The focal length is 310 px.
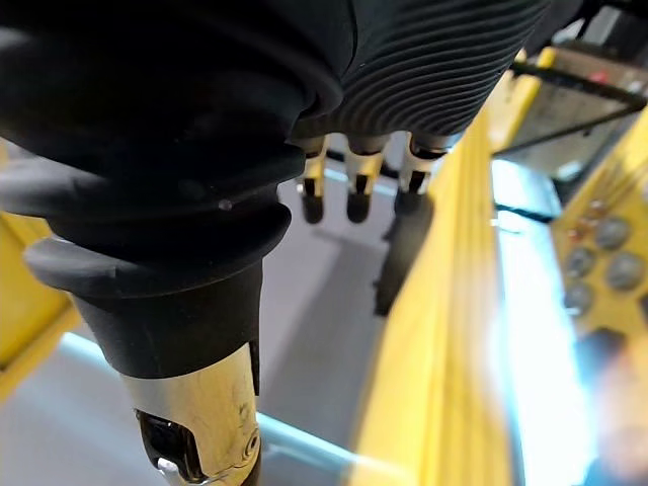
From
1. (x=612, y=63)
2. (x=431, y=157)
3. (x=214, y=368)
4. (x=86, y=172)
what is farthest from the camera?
(x=612, y=63)

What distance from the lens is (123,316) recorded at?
64mm

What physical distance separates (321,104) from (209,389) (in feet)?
0.248

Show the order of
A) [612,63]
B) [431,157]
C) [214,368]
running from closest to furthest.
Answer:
[214,368] < [431,157] < [612,63]

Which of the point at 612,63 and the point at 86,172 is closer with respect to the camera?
the point at 86,172

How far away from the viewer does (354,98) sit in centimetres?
7.4

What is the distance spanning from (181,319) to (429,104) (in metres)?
0.078

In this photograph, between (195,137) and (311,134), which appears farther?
(311,134)

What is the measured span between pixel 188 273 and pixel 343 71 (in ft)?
0.163

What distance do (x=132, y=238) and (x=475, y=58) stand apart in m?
0.077

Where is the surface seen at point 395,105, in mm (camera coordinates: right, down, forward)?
(20, -38, 77)

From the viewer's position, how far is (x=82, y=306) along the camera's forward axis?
0.065 m

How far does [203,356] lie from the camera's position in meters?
0.076

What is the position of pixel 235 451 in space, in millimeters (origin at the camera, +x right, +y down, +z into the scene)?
(-25, 60, 94)

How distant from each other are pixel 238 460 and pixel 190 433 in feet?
0.070

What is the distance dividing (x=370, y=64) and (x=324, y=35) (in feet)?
0.061

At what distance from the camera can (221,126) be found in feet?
0.177

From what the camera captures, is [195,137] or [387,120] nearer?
[195,137]

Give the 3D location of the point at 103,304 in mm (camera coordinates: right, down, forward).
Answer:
(-44, 10, 63)

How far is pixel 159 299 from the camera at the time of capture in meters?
0.063

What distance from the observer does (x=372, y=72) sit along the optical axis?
66mm

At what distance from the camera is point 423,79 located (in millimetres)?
68

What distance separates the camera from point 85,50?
4.1cm
